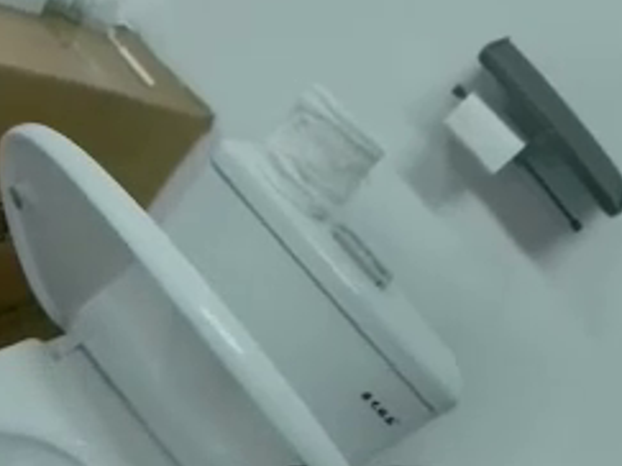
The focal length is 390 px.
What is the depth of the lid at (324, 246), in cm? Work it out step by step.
True size: about 34.2 cm
Edge pixels: (232, 141), (459, 398)
Size in the image = sqrt((459 - 232)^2 + (398 - 141)^2) = 343 px
Distance from the camera = focal length * true size / size in the image = 390 * 34.2 / 343 = 38.9 cm
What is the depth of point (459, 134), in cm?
49.8
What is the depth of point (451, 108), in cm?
55.5
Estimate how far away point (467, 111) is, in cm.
49.1
